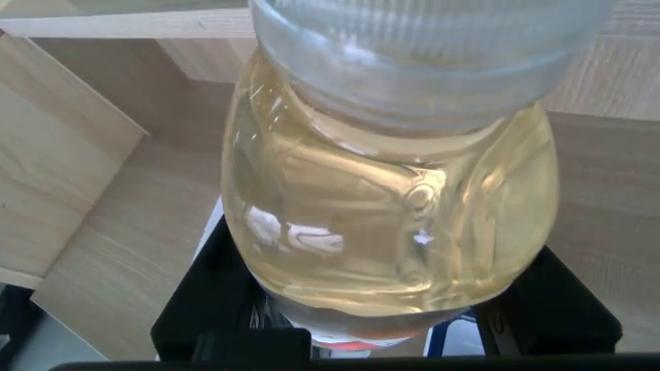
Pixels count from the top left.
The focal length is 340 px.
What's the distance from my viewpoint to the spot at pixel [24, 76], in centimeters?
48.6
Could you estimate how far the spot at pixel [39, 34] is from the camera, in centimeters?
44.5
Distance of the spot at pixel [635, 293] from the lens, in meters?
0.300
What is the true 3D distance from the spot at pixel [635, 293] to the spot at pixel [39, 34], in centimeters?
74.1
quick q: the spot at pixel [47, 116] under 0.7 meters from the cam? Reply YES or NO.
YES.
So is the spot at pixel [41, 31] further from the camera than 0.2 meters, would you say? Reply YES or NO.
YES.
